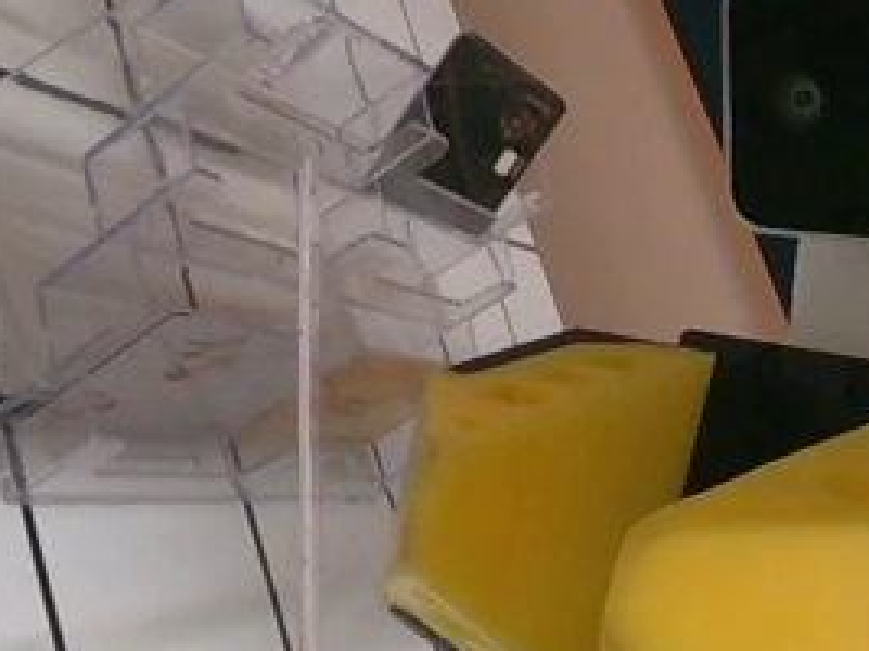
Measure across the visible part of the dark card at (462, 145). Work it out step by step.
Actual span ≈ 5.7 cm
Edge pixels: (417, 216), (516, 63)
Apparent span = √((516 - 417)² + (216 - 63)²) = 182 px
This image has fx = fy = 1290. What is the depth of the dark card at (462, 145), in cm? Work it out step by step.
Depth = focal length · actual span / apparent span = 1290 · 5.7 / 182 = 40.4 cm
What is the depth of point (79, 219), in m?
0.375
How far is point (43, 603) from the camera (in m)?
0.306
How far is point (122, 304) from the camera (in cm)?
37.7
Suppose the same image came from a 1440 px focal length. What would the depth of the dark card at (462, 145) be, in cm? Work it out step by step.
Depth = focal length · actual span / apparent span = 1440 · 5.7 / 182 = 45.1 cm
